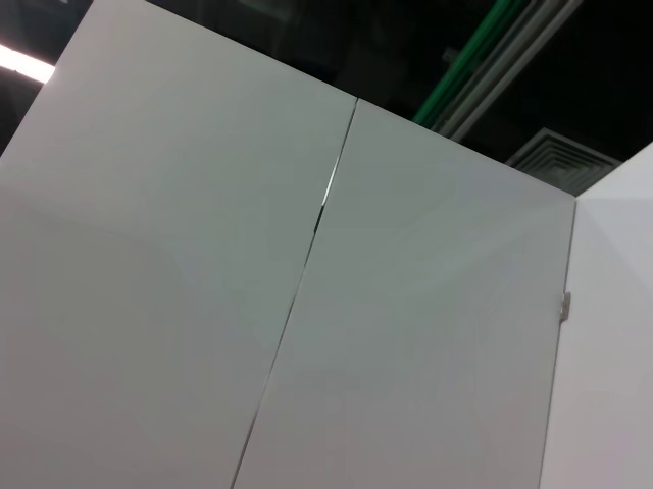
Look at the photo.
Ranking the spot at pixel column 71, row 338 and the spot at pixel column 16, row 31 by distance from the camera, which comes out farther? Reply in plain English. The more distant is the spot at pixel column 16, row 31.
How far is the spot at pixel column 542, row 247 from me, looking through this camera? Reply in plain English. Looks like 96.7 cm.
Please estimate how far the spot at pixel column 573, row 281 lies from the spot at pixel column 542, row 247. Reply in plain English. roughly 7.1 cm
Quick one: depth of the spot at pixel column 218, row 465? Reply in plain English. It's about 70.5 cm away.
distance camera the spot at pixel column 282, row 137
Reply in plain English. Somewhere near 87.7 cm.
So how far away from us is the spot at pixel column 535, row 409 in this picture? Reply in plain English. The depth is 86.1 cm.
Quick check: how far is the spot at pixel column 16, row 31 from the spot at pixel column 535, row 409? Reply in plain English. It's about 345.4 cm.
